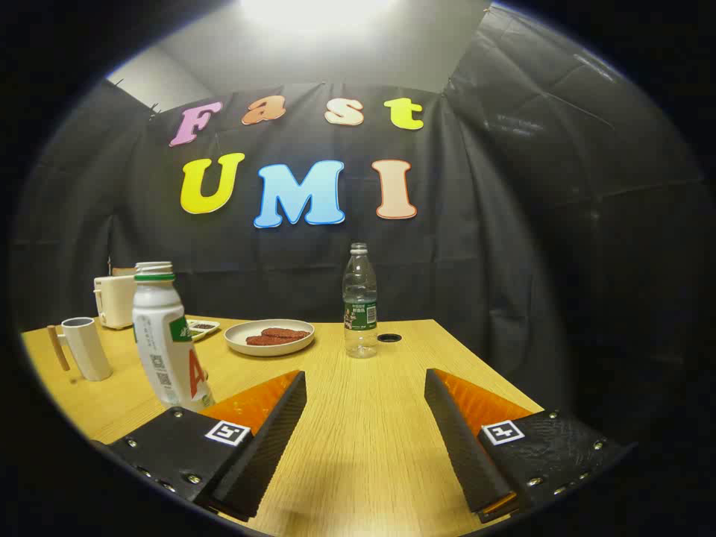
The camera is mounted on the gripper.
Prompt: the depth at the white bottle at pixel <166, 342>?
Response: 13.5 cm

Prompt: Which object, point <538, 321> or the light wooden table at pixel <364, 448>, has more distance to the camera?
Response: point <538, 321>

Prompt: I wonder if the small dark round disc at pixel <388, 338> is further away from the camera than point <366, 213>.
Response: no

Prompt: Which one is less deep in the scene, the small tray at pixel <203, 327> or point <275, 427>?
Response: point <275, 427>

